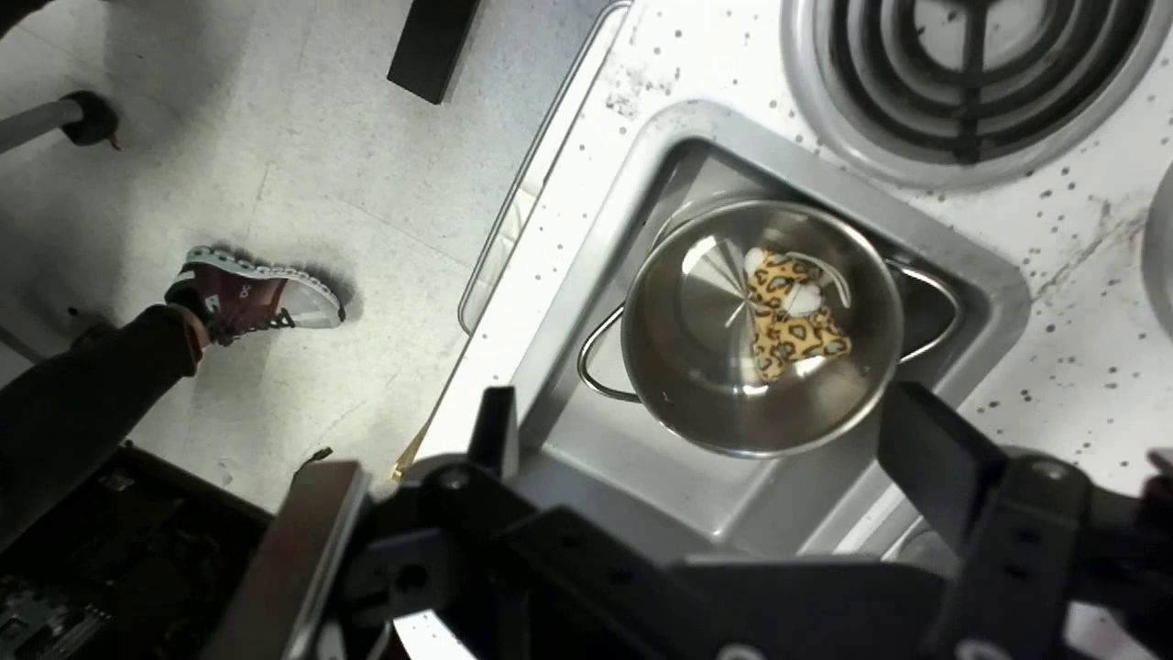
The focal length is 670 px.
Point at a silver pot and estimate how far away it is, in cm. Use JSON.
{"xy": [701, 404], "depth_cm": 34.1}
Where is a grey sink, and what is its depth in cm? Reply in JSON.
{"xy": [632, 478], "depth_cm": 40.5}
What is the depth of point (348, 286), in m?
0.98
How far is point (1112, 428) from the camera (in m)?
0.31
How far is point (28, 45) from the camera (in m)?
0.94
